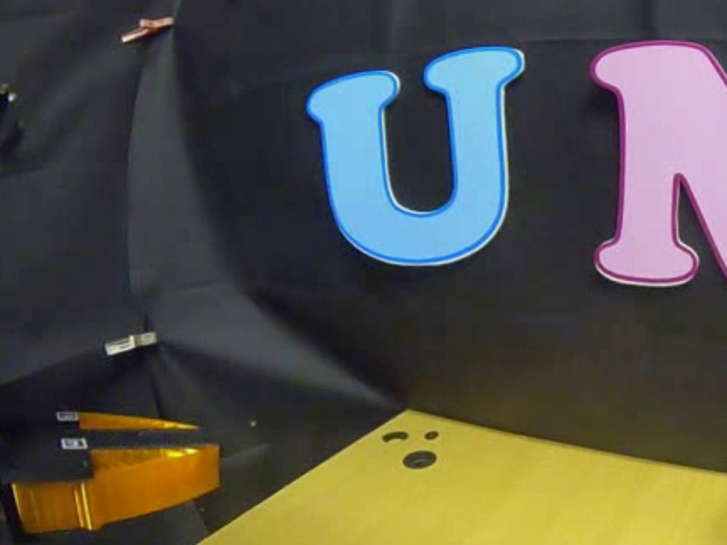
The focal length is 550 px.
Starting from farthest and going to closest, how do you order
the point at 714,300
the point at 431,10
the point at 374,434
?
1. the point at 374,434
2. the point at 431,10
3. the point at 714,300

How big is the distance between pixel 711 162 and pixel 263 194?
2.473 feet

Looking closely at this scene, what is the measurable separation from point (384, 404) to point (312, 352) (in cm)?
17.8

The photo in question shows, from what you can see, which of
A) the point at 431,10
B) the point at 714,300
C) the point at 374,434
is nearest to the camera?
the point at 714,300

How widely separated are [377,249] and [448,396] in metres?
0.292

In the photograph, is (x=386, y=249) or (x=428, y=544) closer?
(x=428, y=544)

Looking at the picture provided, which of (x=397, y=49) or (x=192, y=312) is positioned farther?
(x=192, y=312)

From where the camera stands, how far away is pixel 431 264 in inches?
30.59

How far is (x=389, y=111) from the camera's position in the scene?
0.747 metres

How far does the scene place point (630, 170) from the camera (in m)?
0.537

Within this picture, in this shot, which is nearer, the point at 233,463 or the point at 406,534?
the point at 406,534

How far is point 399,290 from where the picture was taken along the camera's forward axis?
84.1cm

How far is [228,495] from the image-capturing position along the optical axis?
952 mm

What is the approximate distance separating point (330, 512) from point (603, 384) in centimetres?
45.0

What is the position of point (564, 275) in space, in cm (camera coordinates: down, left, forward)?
(0.2, -24.9, 64.0)

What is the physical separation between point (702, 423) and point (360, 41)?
0.790 metres

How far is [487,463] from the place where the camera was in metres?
0.776

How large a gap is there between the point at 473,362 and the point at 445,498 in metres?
0.234

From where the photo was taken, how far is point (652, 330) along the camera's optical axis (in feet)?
1.895

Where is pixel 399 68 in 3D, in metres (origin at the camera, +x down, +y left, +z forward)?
(-0.321, -0.018, 0.721)

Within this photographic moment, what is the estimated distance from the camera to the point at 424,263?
0.781 m

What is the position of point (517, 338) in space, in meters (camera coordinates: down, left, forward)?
(0.106, -0.216, 0.726)

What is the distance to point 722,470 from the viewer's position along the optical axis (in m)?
0.567
